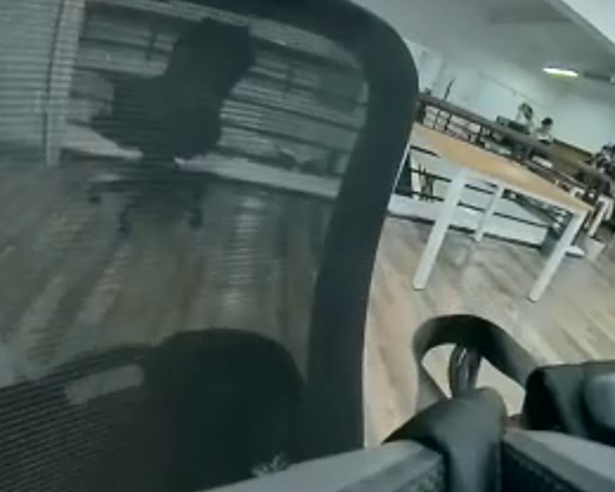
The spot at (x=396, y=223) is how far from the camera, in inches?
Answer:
I'd say 102.0 inches.
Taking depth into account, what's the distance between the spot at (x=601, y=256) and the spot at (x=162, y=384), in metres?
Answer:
Around 4.532 metres, point to point.
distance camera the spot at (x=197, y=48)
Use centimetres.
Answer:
The camera is 22.6 centimetres from the spot at (x=197, y=48).
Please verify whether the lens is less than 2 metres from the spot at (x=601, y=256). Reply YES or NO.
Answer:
NO
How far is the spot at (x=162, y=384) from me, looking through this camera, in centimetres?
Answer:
Somewhere near 26.0 centimetres.
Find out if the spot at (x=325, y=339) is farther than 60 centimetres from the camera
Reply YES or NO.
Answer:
NO
